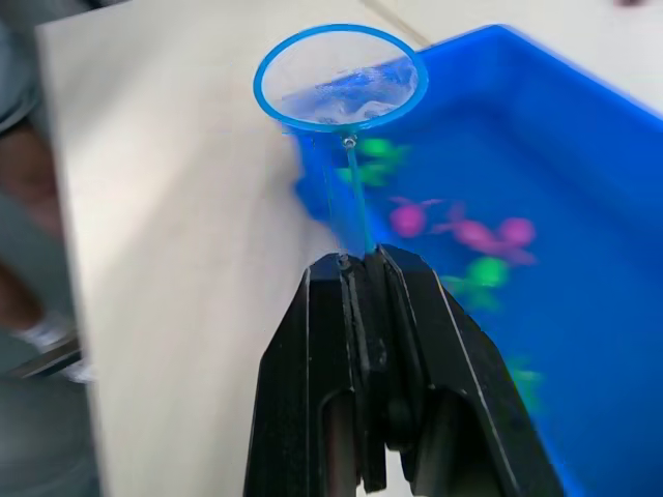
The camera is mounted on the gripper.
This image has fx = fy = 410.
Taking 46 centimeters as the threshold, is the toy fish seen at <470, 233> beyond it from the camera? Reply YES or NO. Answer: NO
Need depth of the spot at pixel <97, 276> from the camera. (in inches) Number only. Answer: 12
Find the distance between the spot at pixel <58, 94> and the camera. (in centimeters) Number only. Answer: 45
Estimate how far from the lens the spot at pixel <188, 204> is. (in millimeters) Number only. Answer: 330
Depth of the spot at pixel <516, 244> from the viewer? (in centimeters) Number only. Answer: 26
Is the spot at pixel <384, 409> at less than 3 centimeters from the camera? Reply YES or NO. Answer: NO
